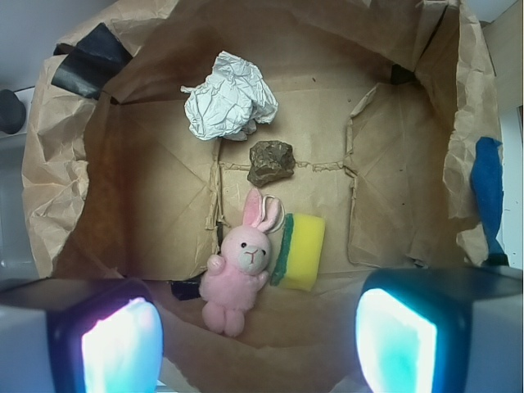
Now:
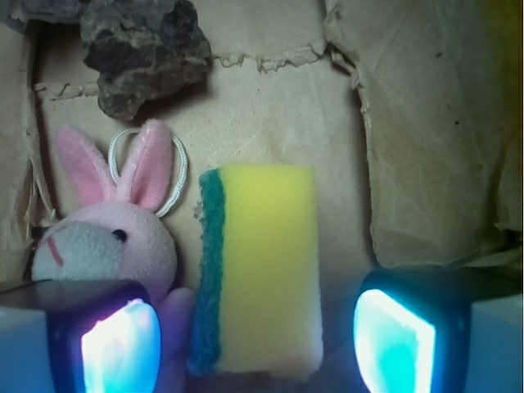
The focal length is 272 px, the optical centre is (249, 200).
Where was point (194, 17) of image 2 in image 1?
[291, 151]
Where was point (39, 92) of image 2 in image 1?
[220, 164]
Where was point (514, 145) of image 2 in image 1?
[428, 220]
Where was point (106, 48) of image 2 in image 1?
[262, 168]
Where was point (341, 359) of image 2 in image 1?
[328, 299]
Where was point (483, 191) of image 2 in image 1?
[410, 238]
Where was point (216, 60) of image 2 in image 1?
[296, 164]
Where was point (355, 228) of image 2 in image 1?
[343, 244]
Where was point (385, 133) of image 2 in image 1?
[362, 206]
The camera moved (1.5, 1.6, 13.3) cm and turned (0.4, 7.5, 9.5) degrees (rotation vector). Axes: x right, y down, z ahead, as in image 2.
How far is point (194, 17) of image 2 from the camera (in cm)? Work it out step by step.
Match in image 1: (291, 151)
Lens distortion: too large to triangulate
Estimated depth ≈ 7.7 cm
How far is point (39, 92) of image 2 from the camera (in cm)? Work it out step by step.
Match in image 1: (220, 164)
Lens distortion: too large to triangulate
Estimated depth ≈ 8.7 cm
